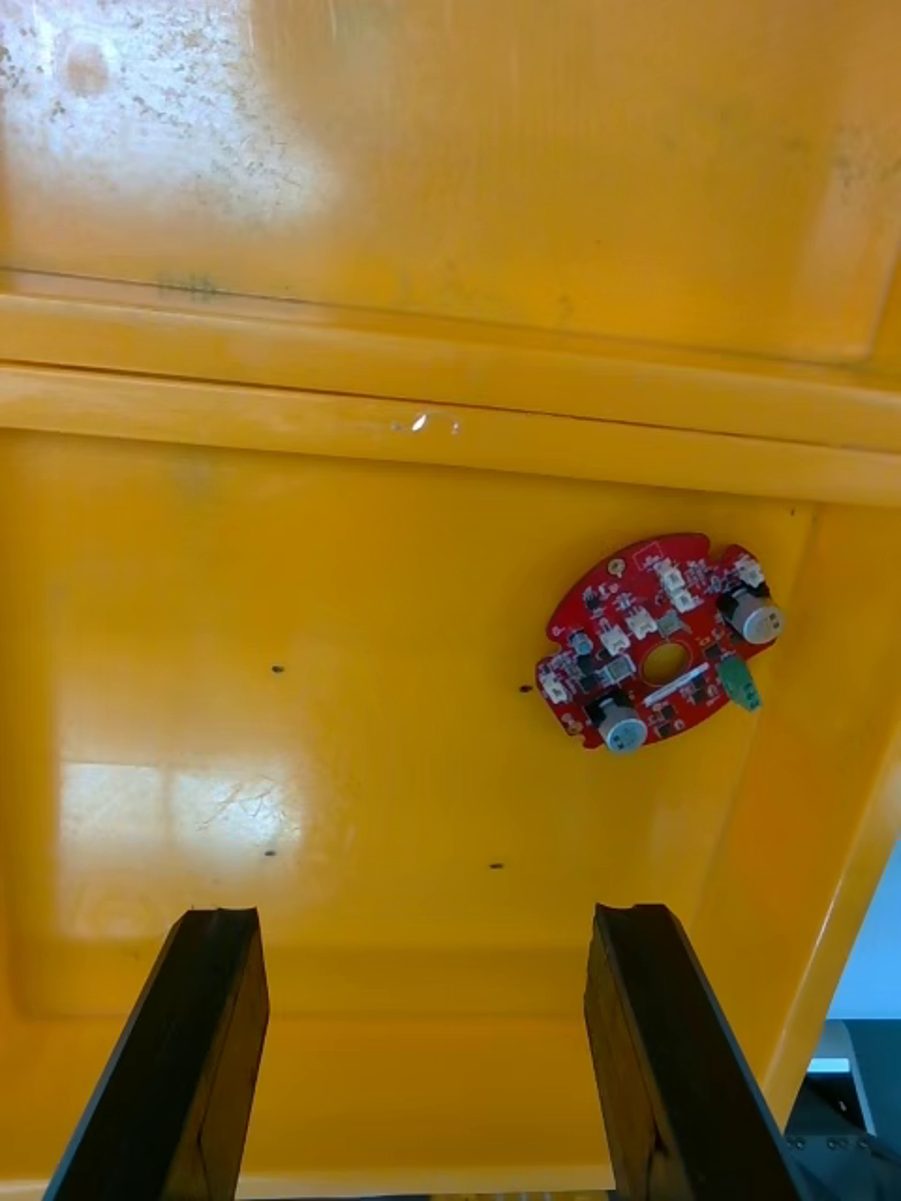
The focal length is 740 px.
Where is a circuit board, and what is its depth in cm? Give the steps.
Pixel: (610, 635)
Edges: (538, 680), (770, 599)
Apparent span = √((770 − 538)² + (680 − 599)²) = 246 px
Actual span ≈ 8.6 cm
Depth = focal length × actual span ÷ apparent span = 740 × 8.6 ÷ 246 = 25.9 cm
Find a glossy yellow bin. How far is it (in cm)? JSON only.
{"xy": [305, 410], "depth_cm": 18.1}
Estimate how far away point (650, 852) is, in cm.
32.1
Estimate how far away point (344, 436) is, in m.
0.184
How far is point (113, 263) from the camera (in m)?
0.224
